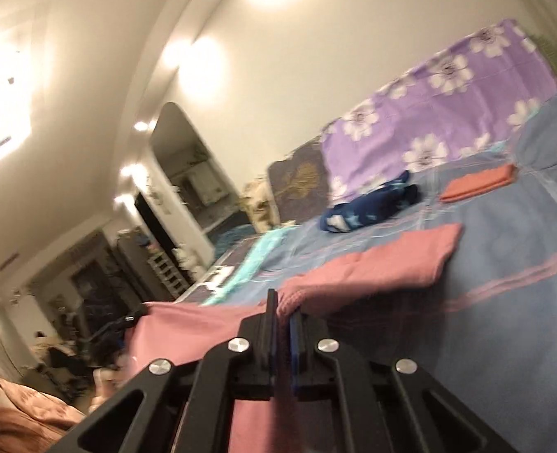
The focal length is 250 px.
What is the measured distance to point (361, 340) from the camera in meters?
0.329

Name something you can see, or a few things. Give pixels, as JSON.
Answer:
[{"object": "pink garment", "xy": [384, 266]}]

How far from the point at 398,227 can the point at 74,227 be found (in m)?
5.777

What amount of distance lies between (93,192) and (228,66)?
3531 millimetres

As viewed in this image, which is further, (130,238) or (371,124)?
(130,238)

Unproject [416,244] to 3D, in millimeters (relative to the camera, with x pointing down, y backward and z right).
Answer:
(33, -431, 264)

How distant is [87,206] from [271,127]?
13.743ft

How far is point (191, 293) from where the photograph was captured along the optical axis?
1.182 metres

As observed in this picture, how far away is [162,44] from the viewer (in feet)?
5.495

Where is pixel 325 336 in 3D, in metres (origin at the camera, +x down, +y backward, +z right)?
(0.040, -0.086, 0.017)

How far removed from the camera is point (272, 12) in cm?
131.5

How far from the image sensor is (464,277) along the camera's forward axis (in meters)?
0.287

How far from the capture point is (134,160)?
332.0cm

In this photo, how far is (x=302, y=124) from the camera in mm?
1617

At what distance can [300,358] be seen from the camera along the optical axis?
75 millimetres

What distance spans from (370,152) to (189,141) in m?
3.318

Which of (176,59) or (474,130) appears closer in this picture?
(474,130)

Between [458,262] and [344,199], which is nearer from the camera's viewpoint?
[458,262]
